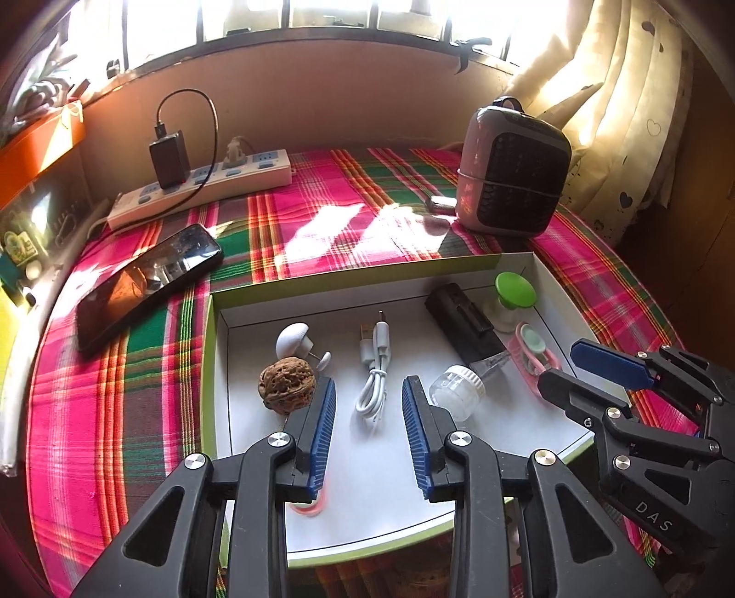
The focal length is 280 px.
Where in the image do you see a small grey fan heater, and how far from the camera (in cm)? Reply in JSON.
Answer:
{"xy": [515, 170], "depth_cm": 20.9}

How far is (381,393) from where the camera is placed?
14.9 centimetres

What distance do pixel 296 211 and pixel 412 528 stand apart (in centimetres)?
28.0

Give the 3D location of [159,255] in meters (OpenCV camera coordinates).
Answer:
(-0.191, -0.053, 0.205)

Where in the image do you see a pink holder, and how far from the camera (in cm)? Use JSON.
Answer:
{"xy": [533, 352], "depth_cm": 15.8}

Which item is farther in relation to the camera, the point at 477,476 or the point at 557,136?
the point at 557,136

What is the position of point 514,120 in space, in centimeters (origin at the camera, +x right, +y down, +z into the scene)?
(12.7, -16.6, 17.9)

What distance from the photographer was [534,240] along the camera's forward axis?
28.2 cm

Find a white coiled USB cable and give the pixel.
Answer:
[375,377]

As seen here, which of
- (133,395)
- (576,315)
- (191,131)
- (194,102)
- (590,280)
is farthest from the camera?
(191,131)

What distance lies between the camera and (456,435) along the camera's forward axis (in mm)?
80

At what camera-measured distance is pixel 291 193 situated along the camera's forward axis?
0.974 ft

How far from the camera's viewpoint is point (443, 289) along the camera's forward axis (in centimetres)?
18.4

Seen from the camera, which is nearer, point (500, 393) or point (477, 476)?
point (477, 476)

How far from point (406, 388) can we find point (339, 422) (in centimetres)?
5.4

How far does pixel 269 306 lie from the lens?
171 millimetres

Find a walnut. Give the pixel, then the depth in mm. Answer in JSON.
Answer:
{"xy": [287, 382], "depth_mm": 129}

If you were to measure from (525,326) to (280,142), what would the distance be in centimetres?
44.6

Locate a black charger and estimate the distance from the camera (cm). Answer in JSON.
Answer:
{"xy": [202, 184], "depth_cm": 26.2}

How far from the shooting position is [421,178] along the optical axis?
0.352 m

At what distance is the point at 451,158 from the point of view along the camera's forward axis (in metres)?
0.427

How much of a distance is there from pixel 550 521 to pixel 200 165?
548 millimetres

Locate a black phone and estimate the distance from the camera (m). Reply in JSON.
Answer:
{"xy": [147, 285], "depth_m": 0.181}
